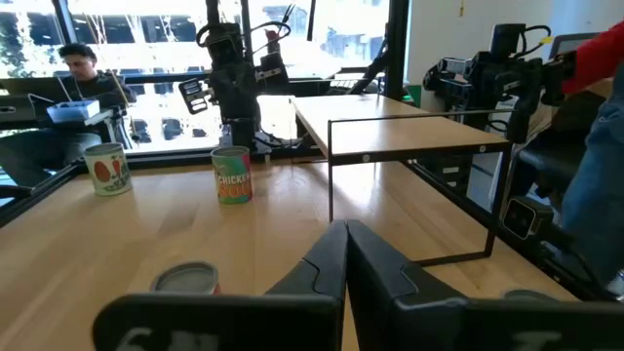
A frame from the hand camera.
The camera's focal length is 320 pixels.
How long is the pink-sided can at 232,175 in reality?

10.0 centimetres

Quick check: width of the pink-sided can at 232,175?

6.0 centimetres

please estimate depth for the table at 146,229

46.7 centimetres

Can you measure the table at 146,229 to the pink-sided can at 232,175?

15.2 centimetres

